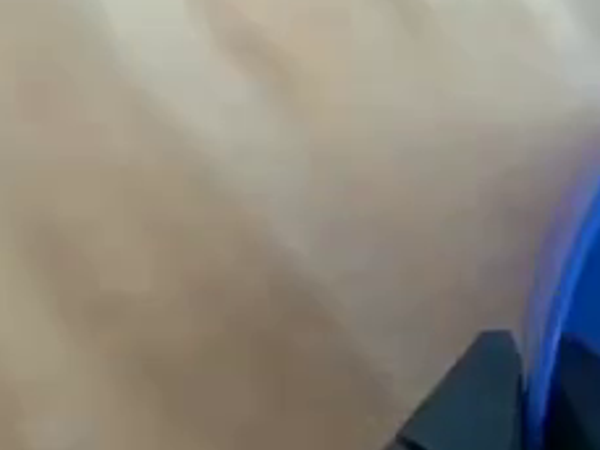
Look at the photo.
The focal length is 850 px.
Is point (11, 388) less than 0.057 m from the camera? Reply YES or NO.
NO
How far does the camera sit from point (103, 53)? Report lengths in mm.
128 mm
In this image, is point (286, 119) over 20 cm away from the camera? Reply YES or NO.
NO
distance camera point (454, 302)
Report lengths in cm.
13.0 cm
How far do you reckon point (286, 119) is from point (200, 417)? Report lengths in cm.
4.6 cm
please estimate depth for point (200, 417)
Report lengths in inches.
5.2 in
